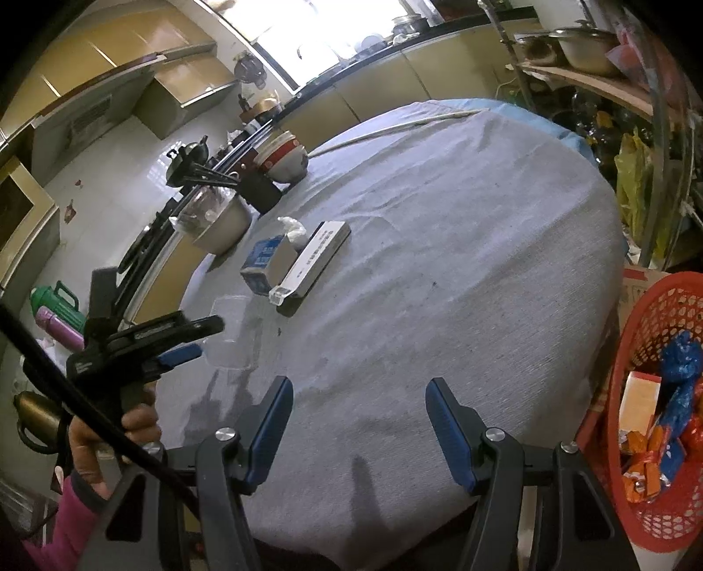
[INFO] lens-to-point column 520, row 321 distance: 14.5 cm
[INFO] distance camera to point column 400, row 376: 17.7 cm
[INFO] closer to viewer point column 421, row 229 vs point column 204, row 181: point column 421, row 229
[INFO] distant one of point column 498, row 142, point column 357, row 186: point column 357, row 186
